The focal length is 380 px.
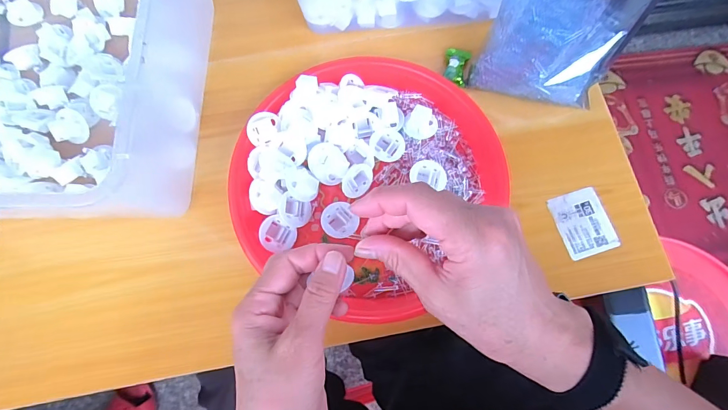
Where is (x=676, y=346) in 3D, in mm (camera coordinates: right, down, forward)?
(386, 174, 468)

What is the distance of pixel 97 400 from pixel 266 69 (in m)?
0.775

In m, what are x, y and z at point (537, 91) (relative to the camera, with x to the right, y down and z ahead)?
(0.162, -0.106, 0.354)

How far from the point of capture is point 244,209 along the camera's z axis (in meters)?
0.329

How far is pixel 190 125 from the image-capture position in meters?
0.352

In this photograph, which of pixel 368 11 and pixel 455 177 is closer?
pixel 455 177

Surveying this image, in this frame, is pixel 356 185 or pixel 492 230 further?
pixel 356 185

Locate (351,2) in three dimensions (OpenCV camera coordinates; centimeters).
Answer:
(-1.2, -19.6, 36.7)

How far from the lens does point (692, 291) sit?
49.2 cm

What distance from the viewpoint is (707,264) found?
1.608 feet

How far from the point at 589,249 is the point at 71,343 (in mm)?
477

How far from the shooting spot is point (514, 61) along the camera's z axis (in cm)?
33.8

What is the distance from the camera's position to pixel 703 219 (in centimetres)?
86.8

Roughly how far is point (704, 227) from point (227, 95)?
103.8 centimetres

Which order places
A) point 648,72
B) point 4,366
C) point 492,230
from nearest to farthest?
point 492,230, point 4,366, point 648,72

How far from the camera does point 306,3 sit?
1.212ft

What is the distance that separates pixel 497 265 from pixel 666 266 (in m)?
0.259

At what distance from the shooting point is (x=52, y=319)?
342 mm

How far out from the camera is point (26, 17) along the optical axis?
405 mm

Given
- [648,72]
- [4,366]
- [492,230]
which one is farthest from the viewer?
[648,72]

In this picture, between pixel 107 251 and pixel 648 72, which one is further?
pixel 648 72

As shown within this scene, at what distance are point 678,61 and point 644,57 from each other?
8.1 centimetres

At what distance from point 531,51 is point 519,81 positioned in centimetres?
3.3
